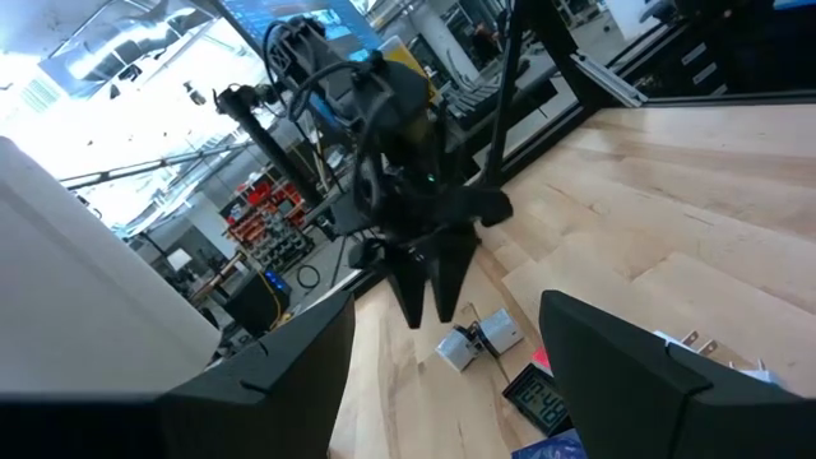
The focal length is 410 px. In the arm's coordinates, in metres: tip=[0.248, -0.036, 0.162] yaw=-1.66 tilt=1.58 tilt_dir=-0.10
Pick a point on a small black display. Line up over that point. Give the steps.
Small black display: at (531, 394)
Going straight down, the gripper lands: below the image
Gap right in the image ≈ -0.039 m
Gap up in the image ≈ 0.150 m
Image right, in the arm's axes = (cos(yaw), sin(yaw)) = (cos(-1.66), sin(-1.66)) = (-0.089, -0.996)
Image up, in the arm's axes = (-sin(yaw), cos(yaw)) = (0.996, -0.089)
Move = gap right * image right + gap up * image up = -0.039 * (-0.089, -0.996) + 0.150 * (0.996, -0.089) = (0.153, 0.025) m
Goal = tip + move = (0.248, -0.036) + (0.153, 0.025) = (0.401, -0.011) m
Distance to move = sqrt(0.153^2 + 0.025^2) = 0.155 m
Lined up before the move (within 0.02 m)? 0.155 >= 0.02, so no
